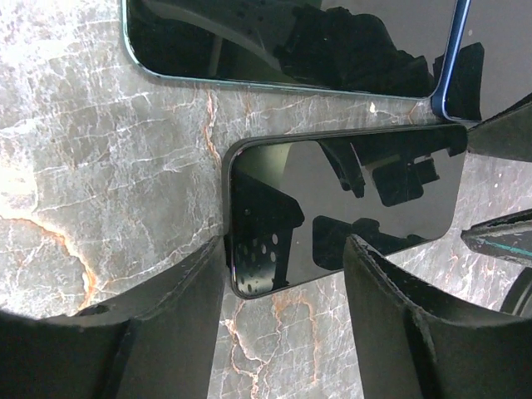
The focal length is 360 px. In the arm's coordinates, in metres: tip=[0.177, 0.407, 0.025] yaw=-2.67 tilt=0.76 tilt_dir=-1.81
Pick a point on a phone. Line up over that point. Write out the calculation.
Phone: at (317, 187)
Where the gripper would land: (271, 231)
Gap right in the image: about 0.023 m
Gap up in the image: about 0.016 m
Image right, in the arm's axes = (cos(yaw), sin(yaw)) = (cos(-2.67), sin(-2.67)) = (-0.891, -0.454)
Image up, in the arm's axes = (-sin(yaw), cos(yaw)) = (0.454, -0.891)
Move = gap right * image right + gap up * image up = 0.023 * (-0.891, -0.454) + 0.016 * (0.454, -0.891) = (-0.013, -0.025) m
Goal = tip + move = (0.177, 0.407) + (-0.013, -0.025) = (0.164, 0.382) m
Length of the move = sqrt((-0.013)^2 + (-0.025)^2) = 0.028 m
Lined up to begin with (within 0.02 m)? 0.028 >= 0.02, so no
